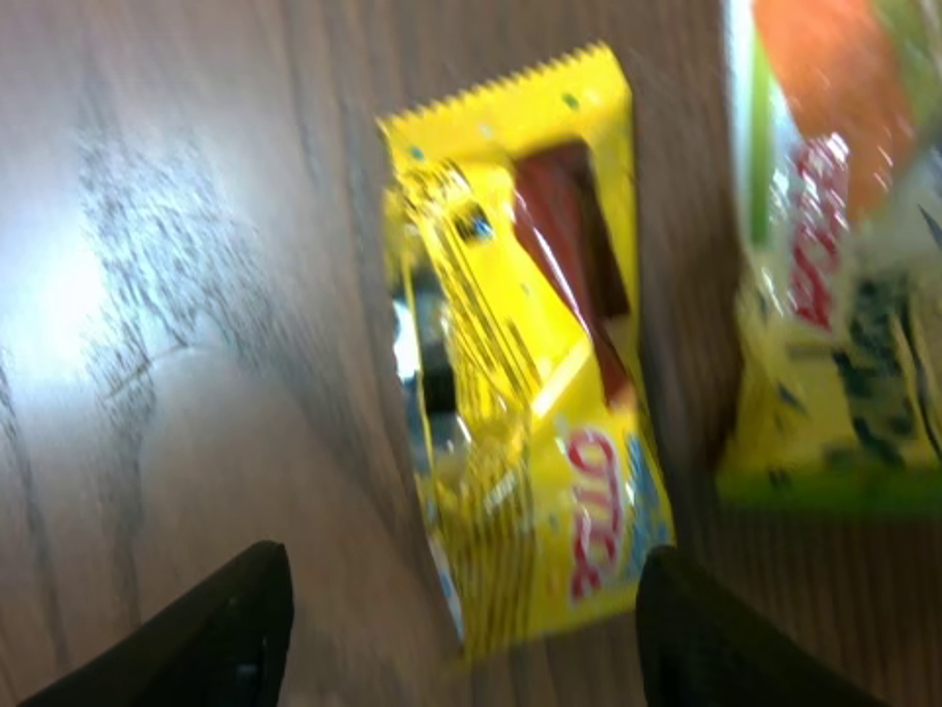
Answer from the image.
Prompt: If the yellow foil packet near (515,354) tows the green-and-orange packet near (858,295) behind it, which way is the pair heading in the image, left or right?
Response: left

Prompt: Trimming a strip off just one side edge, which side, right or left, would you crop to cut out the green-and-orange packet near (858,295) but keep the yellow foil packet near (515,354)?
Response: right

